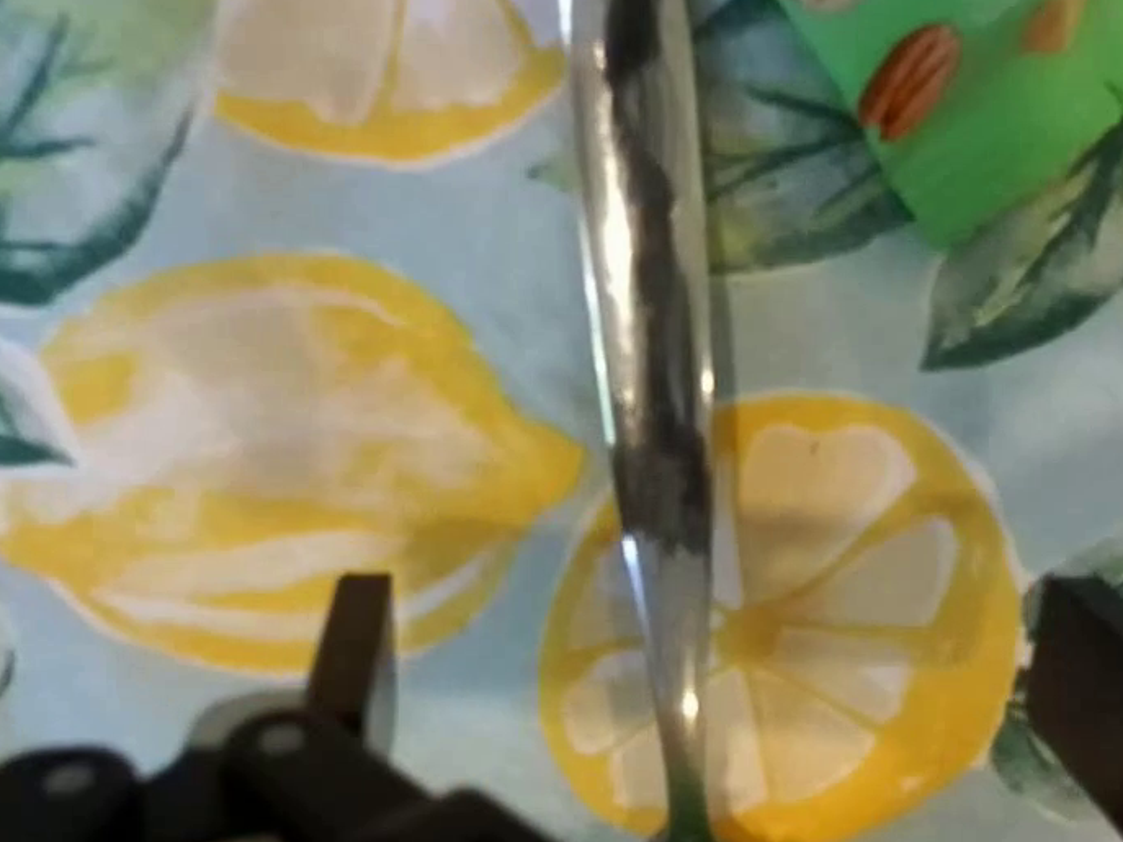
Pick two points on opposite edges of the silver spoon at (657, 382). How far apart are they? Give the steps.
Physical size ≈ 1.6 cm
Endpoints: (601, 388), (713, 378)
Size in the image = √((713 − 601)² + (388 − 378)²) = 112 px
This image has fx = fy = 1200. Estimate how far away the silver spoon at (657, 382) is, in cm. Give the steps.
Depth = focal length × physical size ÷ size in the image = 1200 × 1.6 ÷ 112 = 17.1 cm
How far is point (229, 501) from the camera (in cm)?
18.0
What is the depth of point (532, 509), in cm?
17.8
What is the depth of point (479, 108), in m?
0.157
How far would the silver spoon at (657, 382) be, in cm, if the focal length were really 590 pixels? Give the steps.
Depth = focal length × physical size ÷ size in the image = 590 × 1.6 ÷ 112 = 8.4 cm
